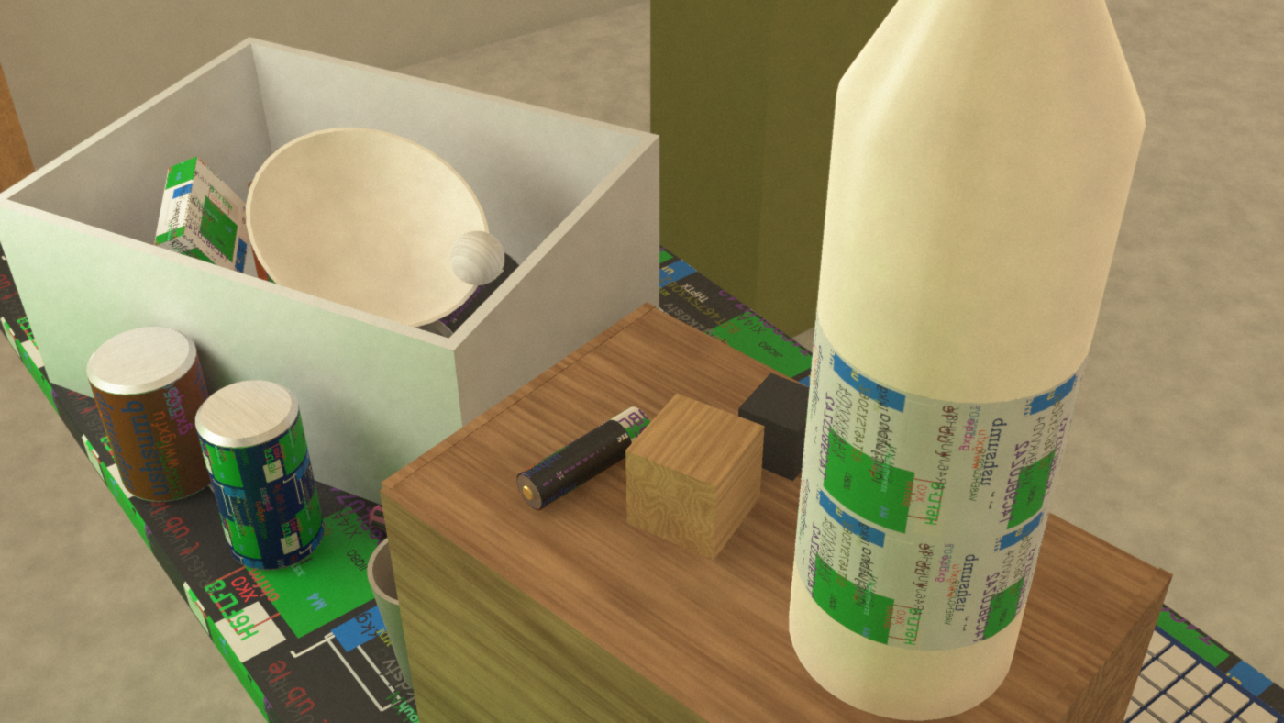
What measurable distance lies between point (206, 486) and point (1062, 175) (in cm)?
79.7

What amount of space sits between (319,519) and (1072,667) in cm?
58.4

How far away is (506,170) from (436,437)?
0.31 m

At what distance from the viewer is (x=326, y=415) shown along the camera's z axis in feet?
3.21

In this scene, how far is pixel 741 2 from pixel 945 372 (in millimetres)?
1891

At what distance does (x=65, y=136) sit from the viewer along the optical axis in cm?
315.3

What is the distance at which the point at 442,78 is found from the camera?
3.48 meters

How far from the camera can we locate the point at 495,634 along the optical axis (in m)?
0.60

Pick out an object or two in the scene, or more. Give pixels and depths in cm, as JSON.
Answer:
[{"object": "block", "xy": [780, 423], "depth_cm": 60.4}, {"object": "ball", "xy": [477, 258], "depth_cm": 99.9}]

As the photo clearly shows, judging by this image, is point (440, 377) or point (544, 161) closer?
point (440, 377)

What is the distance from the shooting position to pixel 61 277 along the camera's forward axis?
3.373 feet

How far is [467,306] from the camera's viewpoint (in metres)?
1.08

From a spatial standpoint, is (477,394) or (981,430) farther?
(477,394)

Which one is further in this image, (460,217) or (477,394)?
(460,217)

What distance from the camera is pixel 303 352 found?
949 millimetres

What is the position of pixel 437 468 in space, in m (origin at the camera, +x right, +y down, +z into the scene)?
(-0.092, 0.048, 0.626)

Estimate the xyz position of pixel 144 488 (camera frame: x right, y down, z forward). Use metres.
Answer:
(-0.358, 0.091, 1.002)

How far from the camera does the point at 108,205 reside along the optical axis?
1115 millimetres
